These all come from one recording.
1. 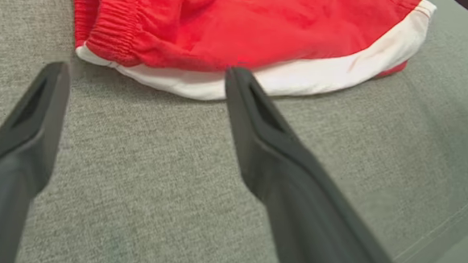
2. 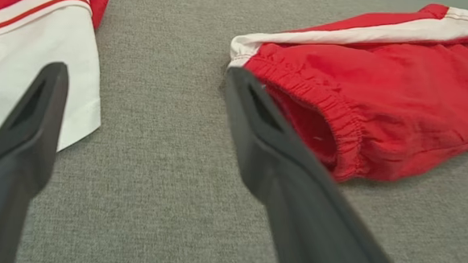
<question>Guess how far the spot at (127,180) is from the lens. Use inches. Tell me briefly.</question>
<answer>Looks like 9.0 inches.</answer>
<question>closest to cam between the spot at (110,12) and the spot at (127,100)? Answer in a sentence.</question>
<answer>The nearer one is the spot at (127,100).</answer>
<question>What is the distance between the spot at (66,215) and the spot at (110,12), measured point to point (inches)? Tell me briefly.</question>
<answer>7.3 inches or so.</answer>
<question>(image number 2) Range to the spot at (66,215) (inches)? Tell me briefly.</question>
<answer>Estimated at 8.1 inches.</answer>
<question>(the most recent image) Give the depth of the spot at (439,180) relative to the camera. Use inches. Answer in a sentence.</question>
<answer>It's about 12.2 inches away.</answer>
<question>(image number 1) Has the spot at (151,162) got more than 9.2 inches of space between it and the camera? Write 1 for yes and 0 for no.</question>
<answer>0</answer>
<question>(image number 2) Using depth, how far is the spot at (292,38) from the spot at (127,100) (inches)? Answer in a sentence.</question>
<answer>It's about 5.3 inches.</answer>
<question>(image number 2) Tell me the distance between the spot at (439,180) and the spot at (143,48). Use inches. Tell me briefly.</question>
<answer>Looks like 8.8 inches.</answer>
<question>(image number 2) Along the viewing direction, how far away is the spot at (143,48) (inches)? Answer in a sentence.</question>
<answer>That's 11.8 inches.</answer>
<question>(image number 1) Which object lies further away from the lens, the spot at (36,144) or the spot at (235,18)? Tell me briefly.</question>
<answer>the spot at (235,18)</answer>
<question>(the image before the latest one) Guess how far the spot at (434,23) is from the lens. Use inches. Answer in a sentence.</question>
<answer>The spot at (434,23) sits about 18.4 inches away.</answer>
